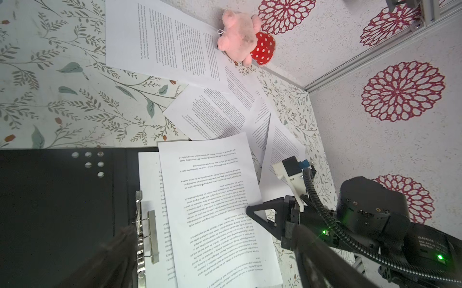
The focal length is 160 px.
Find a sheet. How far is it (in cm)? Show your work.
Pixel: (159, 43)
Edges: (105, 26), (223, 53)
Apparent size = sqrt((223 - 105)^2 + (53 - 26)^2) = 121 px
Physical size ≈ 29.9 cm
Depth = focal length * physical size / apparent size = 160 * 29.9 / 121 = 39.5 cm
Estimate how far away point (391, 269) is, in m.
0.212
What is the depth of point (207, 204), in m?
0.330
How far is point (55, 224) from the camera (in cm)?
20.2
